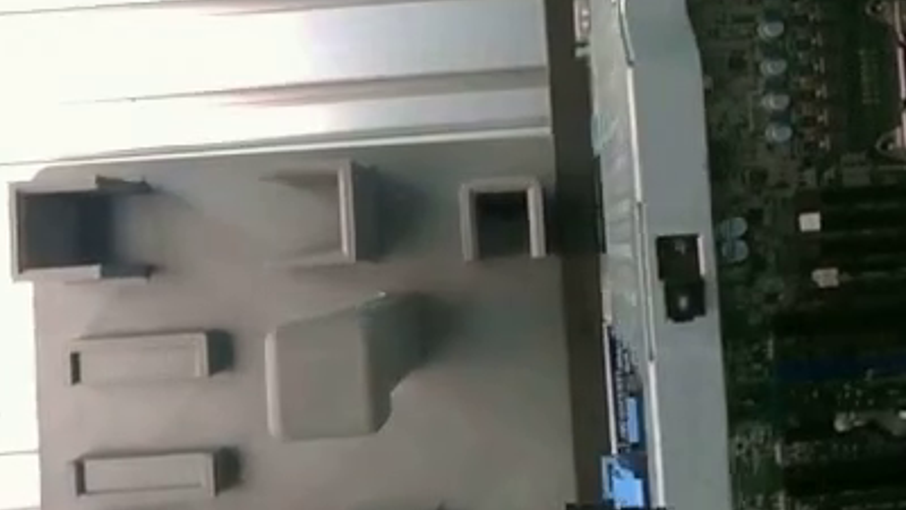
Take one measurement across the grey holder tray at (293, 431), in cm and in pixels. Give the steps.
True span ≈ 21.4 cm
Edges: (38, 428), (566, 383)
Span in pixels = √((566 − 38)² + (428 − 383)²) = 530 px
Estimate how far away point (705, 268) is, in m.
0.205
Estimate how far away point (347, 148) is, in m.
0.366
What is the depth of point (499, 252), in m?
0.359
